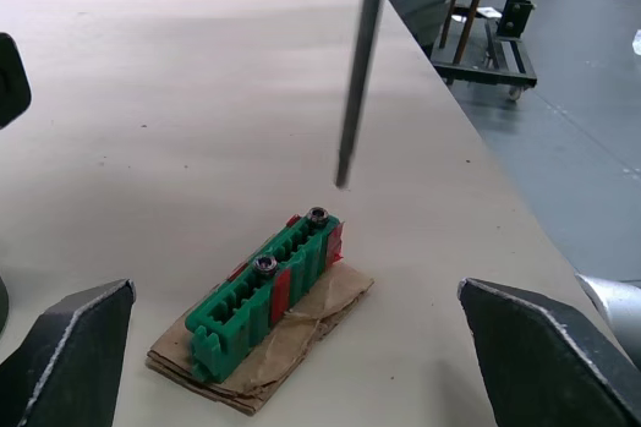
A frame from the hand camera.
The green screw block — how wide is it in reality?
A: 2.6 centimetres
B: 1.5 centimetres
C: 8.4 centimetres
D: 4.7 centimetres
B
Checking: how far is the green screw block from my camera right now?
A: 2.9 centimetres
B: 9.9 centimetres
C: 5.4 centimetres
B
